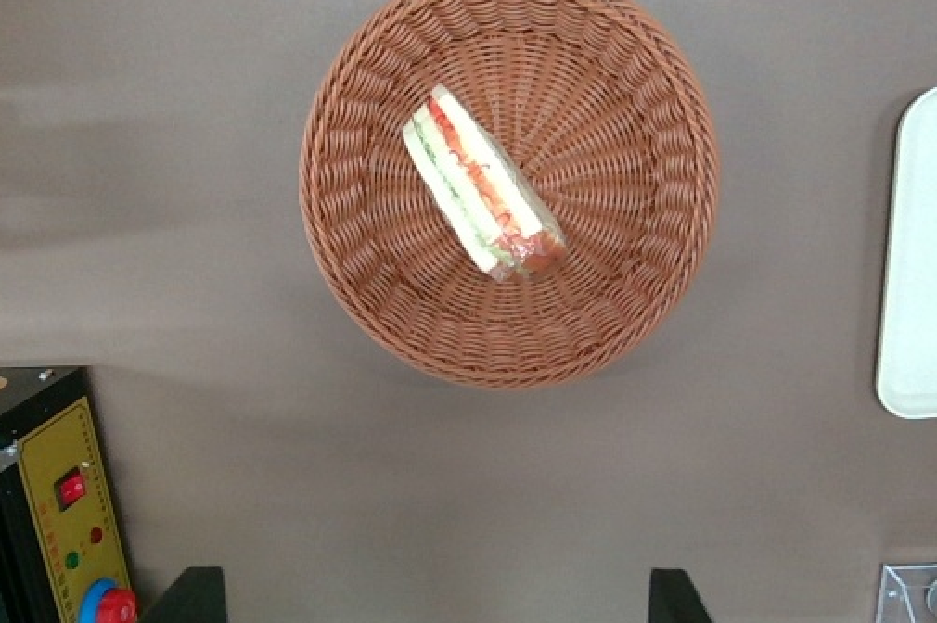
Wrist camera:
Taken left-right from the claw, the sandwich at (x=479, y=188) is located 3 millimeters right.
Taken left-right from the claw, the round reddish-brown basket at (x=603, y=99) is located 92 millimeters right.
